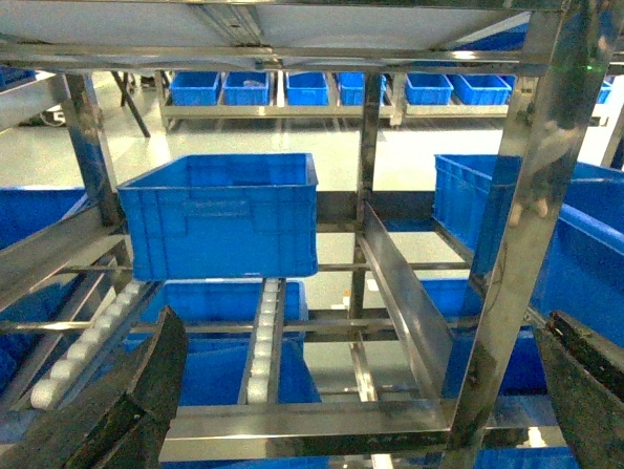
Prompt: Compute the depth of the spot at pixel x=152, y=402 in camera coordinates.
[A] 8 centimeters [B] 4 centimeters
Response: [A]

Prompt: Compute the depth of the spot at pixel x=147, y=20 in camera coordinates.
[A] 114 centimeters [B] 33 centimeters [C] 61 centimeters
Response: [B]

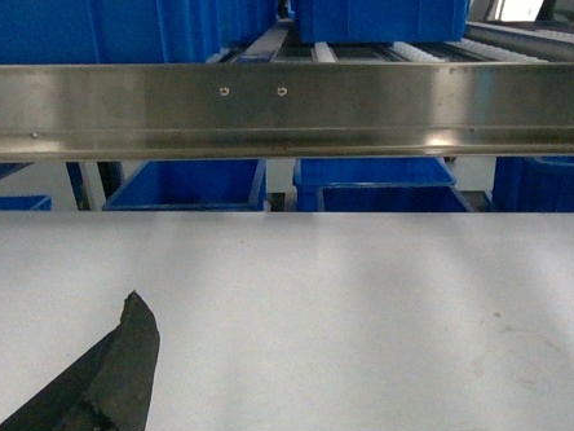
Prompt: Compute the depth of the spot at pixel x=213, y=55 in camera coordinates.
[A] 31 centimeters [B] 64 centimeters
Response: [B]

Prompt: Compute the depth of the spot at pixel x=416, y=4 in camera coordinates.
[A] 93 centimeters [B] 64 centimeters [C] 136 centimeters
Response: [A]

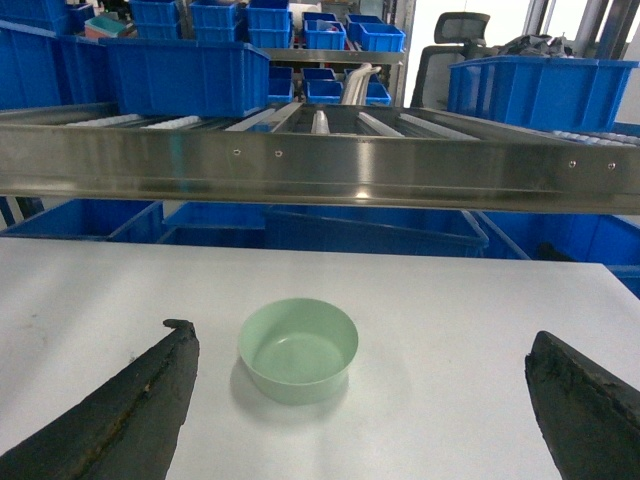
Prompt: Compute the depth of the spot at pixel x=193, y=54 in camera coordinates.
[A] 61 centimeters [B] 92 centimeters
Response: [B]

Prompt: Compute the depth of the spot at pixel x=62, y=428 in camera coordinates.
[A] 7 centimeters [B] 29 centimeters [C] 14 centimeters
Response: [A]

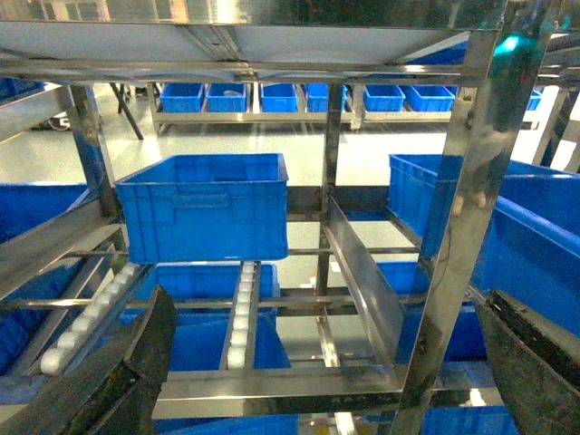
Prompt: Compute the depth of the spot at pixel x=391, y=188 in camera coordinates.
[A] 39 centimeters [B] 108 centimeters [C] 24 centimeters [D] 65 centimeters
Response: [B]

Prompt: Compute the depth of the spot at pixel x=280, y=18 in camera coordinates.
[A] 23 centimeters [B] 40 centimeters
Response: [A]

